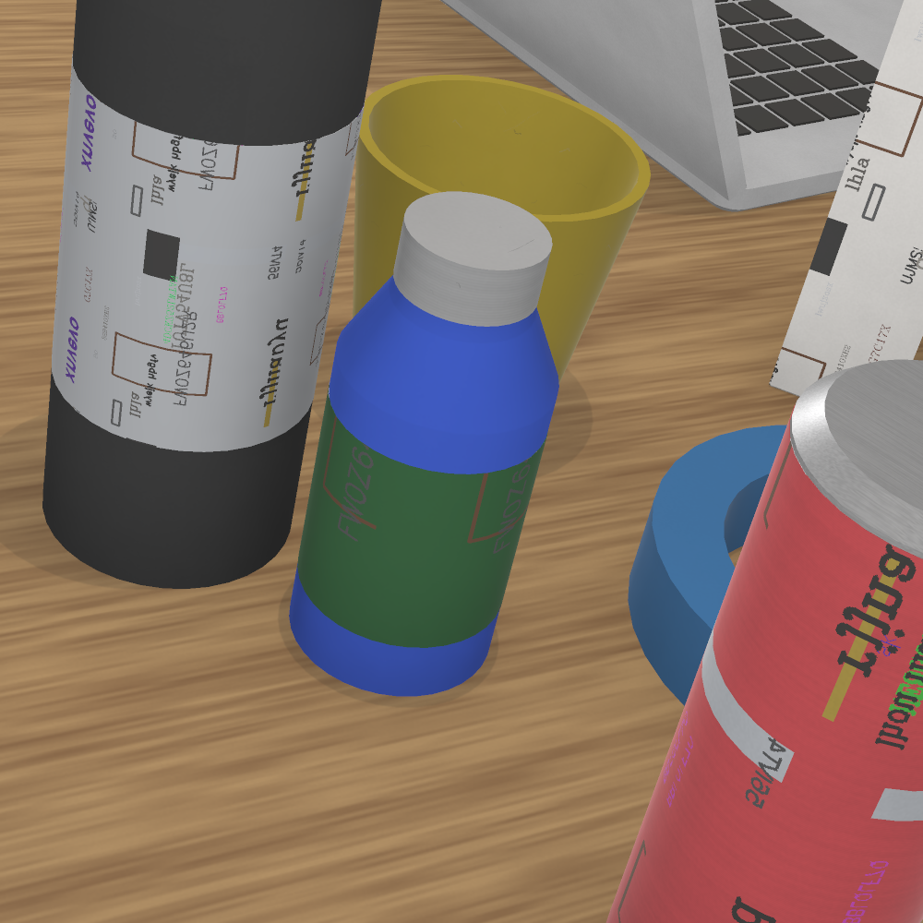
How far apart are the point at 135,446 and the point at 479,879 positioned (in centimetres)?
11.8

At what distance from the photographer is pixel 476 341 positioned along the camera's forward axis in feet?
1.187

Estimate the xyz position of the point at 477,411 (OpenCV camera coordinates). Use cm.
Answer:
(0.3, -1.0, 36.5)

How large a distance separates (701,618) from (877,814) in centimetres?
12.0

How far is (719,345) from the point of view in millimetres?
554

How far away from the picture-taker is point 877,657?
277 millimetres

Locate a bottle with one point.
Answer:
(428,452)

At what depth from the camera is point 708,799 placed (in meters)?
0.311

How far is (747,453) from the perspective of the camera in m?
0.467

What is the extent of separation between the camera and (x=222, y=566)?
0.423 metres

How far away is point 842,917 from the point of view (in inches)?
12.17

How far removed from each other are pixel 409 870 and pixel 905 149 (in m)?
0.242

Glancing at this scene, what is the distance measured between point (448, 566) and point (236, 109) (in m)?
0.104

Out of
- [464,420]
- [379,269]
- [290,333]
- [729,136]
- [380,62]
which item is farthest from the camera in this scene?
[380,62]

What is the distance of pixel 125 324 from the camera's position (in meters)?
0.381

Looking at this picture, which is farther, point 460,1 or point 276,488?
point 460,1

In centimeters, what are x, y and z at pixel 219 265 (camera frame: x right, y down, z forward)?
(-4.9, -4.0, 37.1)

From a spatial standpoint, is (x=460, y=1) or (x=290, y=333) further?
(x=460, y=1)
